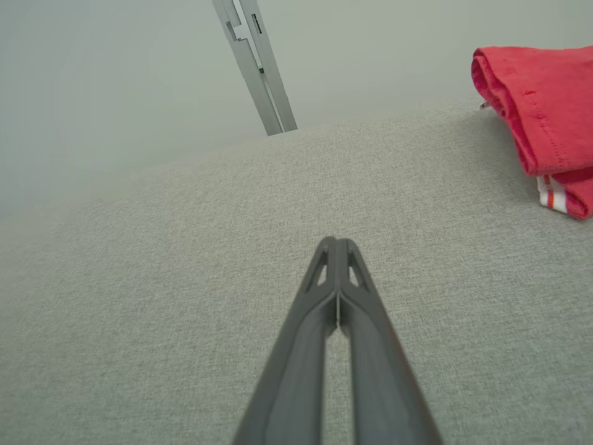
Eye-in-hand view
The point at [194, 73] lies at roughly 687 mm from the camera.
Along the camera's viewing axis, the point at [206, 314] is 214 mm out.
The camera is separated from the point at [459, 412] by 130 mm.
